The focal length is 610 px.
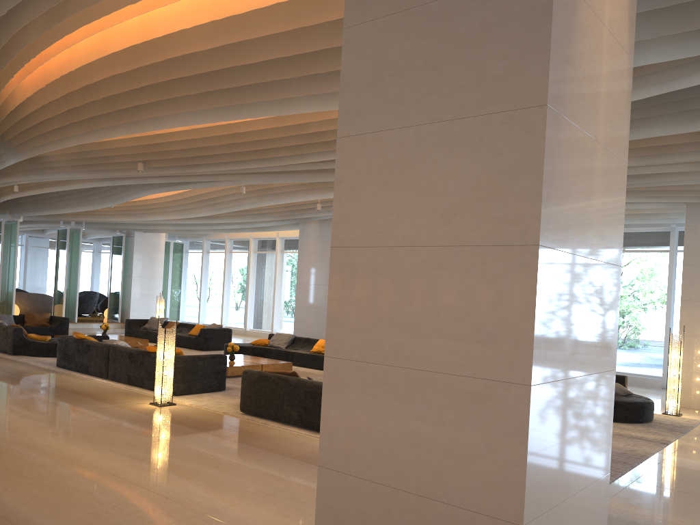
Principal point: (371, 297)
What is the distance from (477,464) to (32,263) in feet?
92.3

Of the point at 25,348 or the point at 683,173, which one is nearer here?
the point at 683,173

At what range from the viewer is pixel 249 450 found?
6105 mm

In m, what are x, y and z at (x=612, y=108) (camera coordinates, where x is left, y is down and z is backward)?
(-1.36, -1.06, -3.40)

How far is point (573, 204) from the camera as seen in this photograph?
3000mm

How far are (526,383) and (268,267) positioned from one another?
62.7ft

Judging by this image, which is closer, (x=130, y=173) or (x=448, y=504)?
(x=448, y=504)

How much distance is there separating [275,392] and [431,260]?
479cm

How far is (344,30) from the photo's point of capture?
3459 mm

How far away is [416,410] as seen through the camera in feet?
10.0

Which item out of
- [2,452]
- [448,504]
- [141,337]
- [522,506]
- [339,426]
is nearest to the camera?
[522,506]

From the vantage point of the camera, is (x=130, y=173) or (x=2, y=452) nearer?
(x=2, y=452)

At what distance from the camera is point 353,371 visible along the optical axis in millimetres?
3324

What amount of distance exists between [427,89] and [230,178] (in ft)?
26.2

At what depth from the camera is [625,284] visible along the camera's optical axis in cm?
1384

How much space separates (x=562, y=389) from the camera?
2.99 metres

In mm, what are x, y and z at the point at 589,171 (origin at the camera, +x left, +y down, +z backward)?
(-1138, -657, -3155)

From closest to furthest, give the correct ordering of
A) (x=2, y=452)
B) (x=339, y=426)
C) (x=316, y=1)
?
(x=339, y=426)
(x=316, y=1)
(x=2, y=452)

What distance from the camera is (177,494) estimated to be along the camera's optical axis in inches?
184

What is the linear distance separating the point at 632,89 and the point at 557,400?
3735 millimetres

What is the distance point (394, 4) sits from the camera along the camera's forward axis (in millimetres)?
3244

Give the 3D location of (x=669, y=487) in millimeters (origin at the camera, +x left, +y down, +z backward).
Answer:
(-2771, 1766, -5627)

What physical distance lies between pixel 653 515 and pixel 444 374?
298 centimetres
